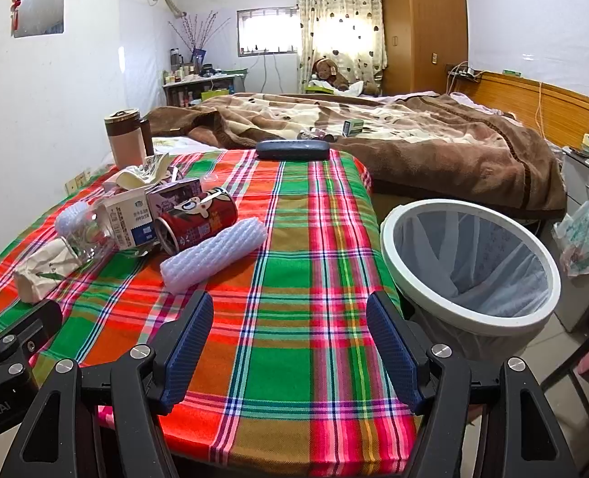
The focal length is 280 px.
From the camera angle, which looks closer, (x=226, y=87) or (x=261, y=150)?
(x=261, y=150)

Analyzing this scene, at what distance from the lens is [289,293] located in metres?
0.24

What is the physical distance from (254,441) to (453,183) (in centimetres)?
82.3

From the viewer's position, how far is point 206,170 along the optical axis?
49.4 cm

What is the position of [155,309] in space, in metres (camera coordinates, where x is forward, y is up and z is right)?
(0.218, -0.063, -0.121)

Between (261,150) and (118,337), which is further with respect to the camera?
(261,150)

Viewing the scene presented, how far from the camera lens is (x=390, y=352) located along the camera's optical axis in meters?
0.09

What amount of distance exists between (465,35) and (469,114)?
116.3 centimetres

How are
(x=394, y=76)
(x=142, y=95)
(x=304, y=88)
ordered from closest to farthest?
(x=142, y=95), (x=394, y=76), (x=304, y=88)

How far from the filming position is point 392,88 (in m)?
2.23

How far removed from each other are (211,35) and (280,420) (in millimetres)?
3080

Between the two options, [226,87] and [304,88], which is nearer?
[226,87]

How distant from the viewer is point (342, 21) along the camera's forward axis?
211.1cm

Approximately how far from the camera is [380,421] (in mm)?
139

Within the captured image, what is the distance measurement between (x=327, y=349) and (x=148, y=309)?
0.15 meters

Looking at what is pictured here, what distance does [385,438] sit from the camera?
12.9cm

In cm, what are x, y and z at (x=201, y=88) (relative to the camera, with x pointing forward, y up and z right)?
(229.9, 143.1, -88.6)

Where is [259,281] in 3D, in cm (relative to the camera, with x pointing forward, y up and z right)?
(24.9, -3.8, -3.1)

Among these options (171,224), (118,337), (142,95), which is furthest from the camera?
(142,95)

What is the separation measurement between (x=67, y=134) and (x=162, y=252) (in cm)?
148.5

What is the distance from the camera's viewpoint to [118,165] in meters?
0.53

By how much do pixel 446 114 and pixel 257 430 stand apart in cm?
170.2

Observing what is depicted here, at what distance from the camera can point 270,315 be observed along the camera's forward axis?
0.22 meters
